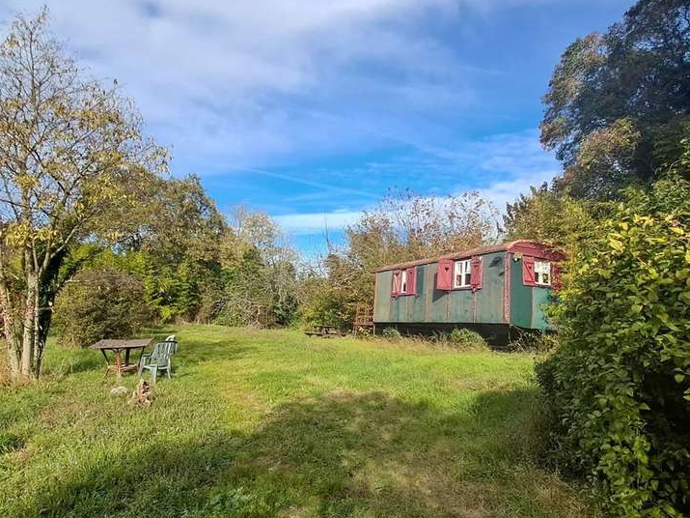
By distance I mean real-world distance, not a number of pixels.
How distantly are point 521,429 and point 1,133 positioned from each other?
24.7ft

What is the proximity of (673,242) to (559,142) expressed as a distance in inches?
771

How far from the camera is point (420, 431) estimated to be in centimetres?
460

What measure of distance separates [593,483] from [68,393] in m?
6.17

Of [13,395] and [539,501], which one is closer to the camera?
[539,501]

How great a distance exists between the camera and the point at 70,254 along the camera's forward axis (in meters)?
7.69

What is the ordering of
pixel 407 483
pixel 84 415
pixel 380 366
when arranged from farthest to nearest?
pixel 380 366
pixel 84 415
pixel 407 483

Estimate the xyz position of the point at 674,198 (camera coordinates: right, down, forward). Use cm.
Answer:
(253, -46, 341)

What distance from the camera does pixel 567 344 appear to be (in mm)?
3220

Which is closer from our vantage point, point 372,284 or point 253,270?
point 372,284

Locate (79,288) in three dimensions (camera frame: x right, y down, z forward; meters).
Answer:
(-6.93, 0.79, 10.93)

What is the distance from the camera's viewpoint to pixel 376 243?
21.0 meters

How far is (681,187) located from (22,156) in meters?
7.83

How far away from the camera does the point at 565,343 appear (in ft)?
10.8

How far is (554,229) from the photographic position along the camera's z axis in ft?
41.3

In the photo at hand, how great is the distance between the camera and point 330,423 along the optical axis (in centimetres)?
485

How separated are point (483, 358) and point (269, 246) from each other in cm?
1893

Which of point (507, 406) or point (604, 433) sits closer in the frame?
point (604, 433)

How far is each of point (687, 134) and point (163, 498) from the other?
16.2 m

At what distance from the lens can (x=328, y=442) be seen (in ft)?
13.9

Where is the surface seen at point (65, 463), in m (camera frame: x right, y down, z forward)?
(-2.25, 1.64, 3.32)

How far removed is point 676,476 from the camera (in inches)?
101

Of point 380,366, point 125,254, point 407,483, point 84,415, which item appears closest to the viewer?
point 407,483
